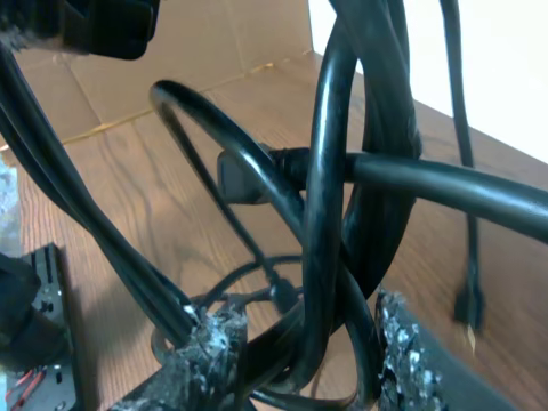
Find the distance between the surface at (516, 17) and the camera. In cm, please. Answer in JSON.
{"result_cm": 51.9}
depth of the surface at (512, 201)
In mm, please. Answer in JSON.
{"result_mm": 62}
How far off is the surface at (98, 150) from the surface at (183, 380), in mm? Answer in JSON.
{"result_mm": 887}
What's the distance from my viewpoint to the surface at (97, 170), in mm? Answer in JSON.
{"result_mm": 798}
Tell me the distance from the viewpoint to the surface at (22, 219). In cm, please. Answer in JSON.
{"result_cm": 72.3}
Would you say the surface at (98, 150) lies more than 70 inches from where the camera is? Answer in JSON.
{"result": false}
